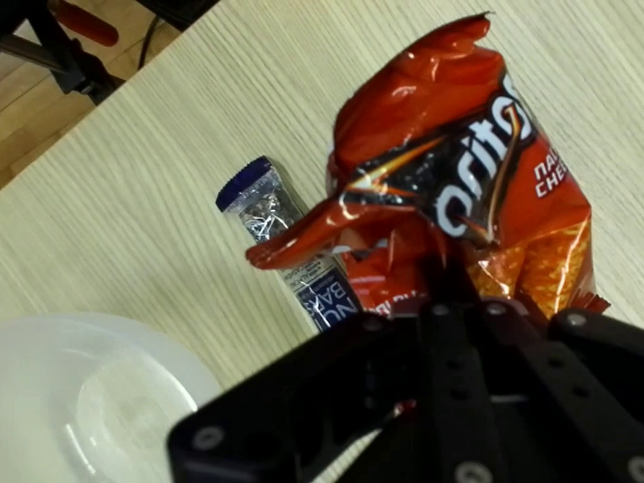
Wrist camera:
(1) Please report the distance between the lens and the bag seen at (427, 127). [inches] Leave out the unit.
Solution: 5.6
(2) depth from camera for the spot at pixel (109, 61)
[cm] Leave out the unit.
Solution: 115.1
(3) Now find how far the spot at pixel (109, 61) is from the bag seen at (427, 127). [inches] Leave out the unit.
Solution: 47.1
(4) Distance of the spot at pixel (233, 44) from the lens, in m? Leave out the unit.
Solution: 0.332
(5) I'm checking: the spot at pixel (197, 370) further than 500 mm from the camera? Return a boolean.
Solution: false
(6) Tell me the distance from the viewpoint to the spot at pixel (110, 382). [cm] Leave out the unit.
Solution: 37.0
